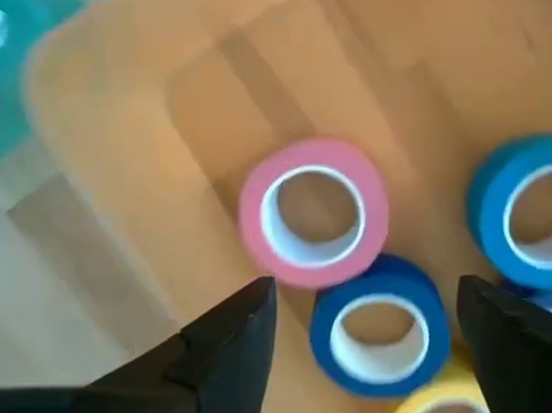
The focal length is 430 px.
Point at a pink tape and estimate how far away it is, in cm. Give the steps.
Pixel: (308, 264)
Edges: (248, 247), (382, 181)
Span in pixels = sqrt((382 - 248)^2 + (247 - 181)^2) = 149 px
True span ≈ 6.0 cm
Depth = focal length * true span / span in pixels = 430 * 6.0 / 149 = 17.3 cm
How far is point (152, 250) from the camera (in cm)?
20.9
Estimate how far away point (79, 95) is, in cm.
18.7
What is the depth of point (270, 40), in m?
0.176
